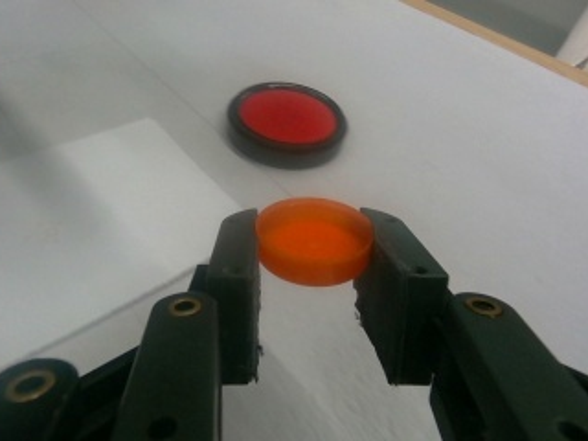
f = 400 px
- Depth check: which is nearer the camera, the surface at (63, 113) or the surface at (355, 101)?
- The surface at (63, 113)
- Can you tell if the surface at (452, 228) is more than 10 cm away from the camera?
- Yes
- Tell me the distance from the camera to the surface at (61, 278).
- ~14.9 cm
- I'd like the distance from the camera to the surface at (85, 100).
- ~22.7 cm
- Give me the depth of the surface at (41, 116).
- ~21.1 cm
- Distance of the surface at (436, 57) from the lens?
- ~33.9 cm
